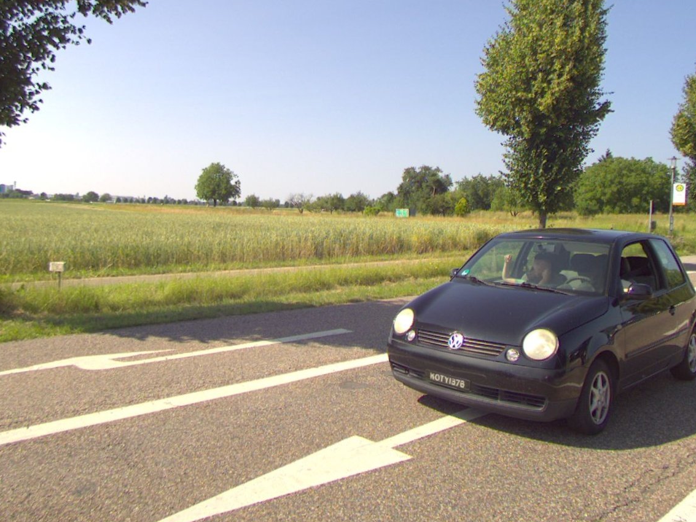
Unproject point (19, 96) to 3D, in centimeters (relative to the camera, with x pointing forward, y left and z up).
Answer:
(862, 498, 239)

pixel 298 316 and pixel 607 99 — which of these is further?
pixel 607 99

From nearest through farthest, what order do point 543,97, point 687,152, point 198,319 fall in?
1. point 198,319
2. point 543,97
3. point 687,152

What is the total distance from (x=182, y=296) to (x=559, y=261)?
6.91m

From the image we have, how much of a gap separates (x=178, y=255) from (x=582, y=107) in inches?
546

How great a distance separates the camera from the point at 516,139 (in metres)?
21.4

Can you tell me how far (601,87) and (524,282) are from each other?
17.8 metres

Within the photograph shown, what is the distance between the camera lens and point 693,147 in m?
34.7

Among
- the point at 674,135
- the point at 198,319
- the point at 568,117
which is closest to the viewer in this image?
the point at 198,319

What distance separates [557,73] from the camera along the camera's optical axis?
64.1 feet

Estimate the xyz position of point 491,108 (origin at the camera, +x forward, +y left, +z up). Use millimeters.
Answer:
(22054, -5017, 5219)

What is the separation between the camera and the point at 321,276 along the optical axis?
47.1ft

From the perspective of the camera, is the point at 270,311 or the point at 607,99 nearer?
the point at 270,311

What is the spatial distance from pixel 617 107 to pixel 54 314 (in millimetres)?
20022

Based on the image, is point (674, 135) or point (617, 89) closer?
point (617, 89)

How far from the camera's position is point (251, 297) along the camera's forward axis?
11770mm

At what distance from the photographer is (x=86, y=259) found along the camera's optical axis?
15.5 m

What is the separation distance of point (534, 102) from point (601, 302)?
56.1ft

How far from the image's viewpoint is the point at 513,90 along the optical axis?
2045cm

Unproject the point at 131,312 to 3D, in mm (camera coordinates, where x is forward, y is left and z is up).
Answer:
(9033, 3302, -771)

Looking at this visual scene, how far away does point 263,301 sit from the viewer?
35.2 ft

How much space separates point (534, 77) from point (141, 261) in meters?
13.6

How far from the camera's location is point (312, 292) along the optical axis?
13.3 meters
